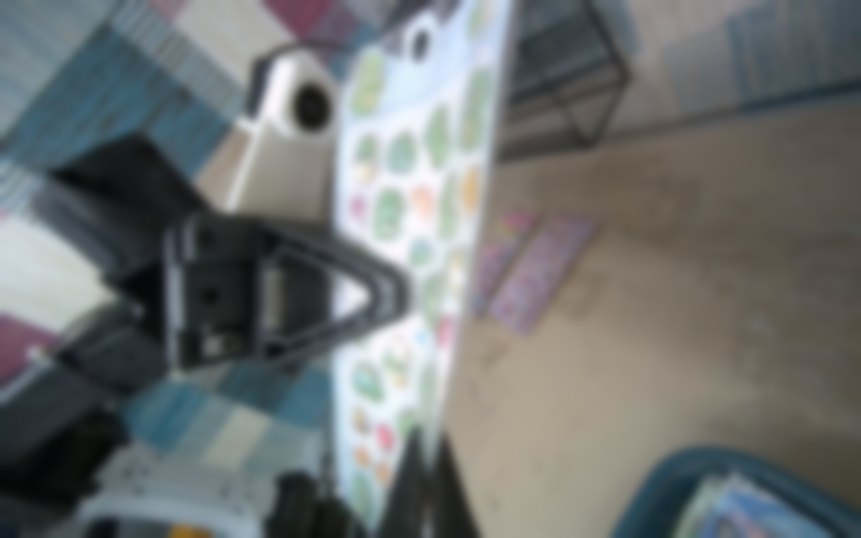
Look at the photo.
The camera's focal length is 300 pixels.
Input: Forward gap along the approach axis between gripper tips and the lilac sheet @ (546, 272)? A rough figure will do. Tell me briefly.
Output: Looks like 366 mm.
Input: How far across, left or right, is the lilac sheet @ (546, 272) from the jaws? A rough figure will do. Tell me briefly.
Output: 188 mm to the right, approximately.
